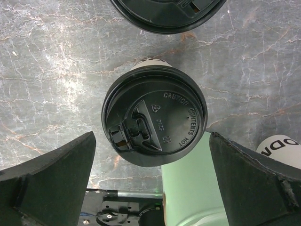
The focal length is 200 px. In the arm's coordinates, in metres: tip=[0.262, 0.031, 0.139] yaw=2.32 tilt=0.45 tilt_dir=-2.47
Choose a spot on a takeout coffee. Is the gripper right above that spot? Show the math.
Takeout coffee: at (154, 121)
Where the gripper would land: (151, 126)
Error right in the picture ≈ 0.003 m
Error up in the picture ≈ 0.003 m
Picture right, in the arm's axes = (cos(yaw), sin(yaw)) = (cos(2.32), sin(2.32)) = (-0.681, 0.732)
Picture up, in the arm's axes = (-sin(yaw), cos(yaw)) = (-0.732, -0.681)
Move = error right * picture right + error up * picture up = 0.003 * (-0.681, 0.732) + 0.003 * (-0.732, -0.681) = (-0.004, 0.000) m
Target = tip + move = (0.262, 0.031) + (-0.004, 0.000) = (0.258, 0.031) m
Distance to move = sqrt((-0.004)^2 + 0.000^2) = 0.004 m
Lined up (within 0.02 m)? 0.004 < 0.02, so yes
